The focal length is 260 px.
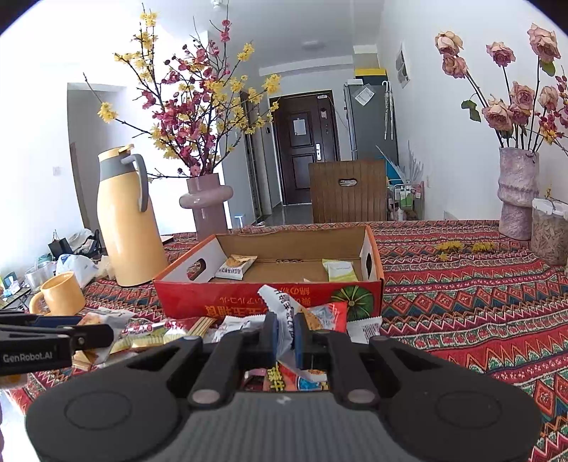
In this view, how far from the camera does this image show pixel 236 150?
126.36 inches

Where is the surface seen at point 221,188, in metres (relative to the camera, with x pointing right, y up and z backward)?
(-0.164, 0.177, -0.659)

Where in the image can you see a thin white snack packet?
(279, 310)

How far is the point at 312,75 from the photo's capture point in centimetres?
377.5

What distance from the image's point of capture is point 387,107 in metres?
2.556

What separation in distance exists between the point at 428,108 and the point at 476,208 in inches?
36.02

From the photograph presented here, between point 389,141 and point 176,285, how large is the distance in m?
3.074

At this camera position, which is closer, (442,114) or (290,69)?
(442,114)

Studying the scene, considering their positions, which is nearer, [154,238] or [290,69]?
[154,238]

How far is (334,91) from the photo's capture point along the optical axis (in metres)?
3.865

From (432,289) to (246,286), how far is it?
284mm

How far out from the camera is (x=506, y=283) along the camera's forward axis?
1.090 feet

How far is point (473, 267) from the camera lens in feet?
1.307

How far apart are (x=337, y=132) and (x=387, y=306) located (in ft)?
15.408

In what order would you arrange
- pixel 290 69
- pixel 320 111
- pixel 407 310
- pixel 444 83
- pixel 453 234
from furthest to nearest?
pixel 320 111, pixel 290 69, pixel 444 83, pixel 453 234, pixel 407 310

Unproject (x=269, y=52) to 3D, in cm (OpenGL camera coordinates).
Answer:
(-22.8, 319.0, -322.8)

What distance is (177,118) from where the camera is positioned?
19.85 inches

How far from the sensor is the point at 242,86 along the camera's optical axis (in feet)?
2.490
